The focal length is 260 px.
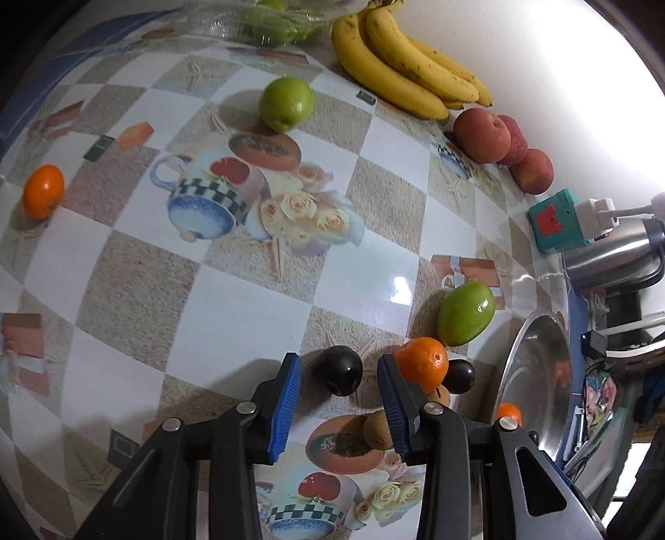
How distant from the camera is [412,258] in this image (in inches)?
7.08

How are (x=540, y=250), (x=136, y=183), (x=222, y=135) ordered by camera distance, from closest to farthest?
1. (x=136, y=183)
2. (x=222, y=135)
3. (x=540, y=250)

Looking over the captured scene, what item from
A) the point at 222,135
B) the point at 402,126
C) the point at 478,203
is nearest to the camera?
the point at 222,135

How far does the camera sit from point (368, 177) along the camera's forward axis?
17.9 centimetres

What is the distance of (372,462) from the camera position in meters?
0.14

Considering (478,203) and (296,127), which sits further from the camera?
(478,203)

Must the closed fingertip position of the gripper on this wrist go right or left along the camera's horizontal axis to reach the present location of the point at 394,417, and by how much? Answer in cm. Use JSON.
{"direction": "right", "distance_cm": 2.1}

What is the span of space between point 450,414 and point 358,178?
164 millimetres

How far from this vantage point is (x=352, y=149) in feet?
0.59

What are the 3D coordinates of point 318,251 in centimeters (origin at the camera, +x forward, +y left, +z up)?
(15.2, 1.1, 2.5)

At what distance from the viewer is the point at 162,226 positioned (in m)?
0.12

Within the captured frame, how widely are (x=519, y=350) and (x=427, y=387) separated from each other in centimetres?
17.1

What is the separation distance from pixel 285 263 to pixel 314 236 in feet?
0.08

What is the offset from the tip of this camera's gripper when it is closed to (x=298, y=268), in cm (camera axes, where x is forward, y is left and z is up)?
(1.5, 2.2, 4.9)

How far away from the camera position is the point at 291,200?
0.15 metres

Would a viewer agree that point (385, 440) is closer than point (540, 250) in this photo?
Yes

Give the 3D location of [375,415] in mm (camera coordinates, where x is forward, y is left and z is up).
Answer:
(132, -22, -70)

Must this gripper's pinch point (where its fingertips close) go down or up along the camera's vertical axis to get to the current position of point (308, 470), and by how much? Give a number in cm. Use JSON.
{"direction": "down", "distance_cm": 6.8}

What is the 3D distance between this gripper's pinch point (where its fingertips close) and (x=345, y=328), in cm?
2.4

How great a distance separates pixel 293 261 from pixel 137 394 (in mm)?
118

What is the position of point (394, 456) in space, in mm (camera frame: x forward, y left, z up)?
(144, -39, -110)

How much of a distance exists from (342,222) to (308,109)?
86 mm

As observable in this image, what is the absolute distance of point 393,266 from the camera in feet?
0.56

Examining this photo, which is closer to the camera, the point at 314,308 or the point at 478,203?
the point at 314,308

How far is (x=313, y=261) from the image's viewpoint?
150 mm

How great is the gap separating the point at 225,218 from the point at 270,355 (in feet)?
0.27

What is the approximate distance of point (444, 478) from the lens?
1.83 inches
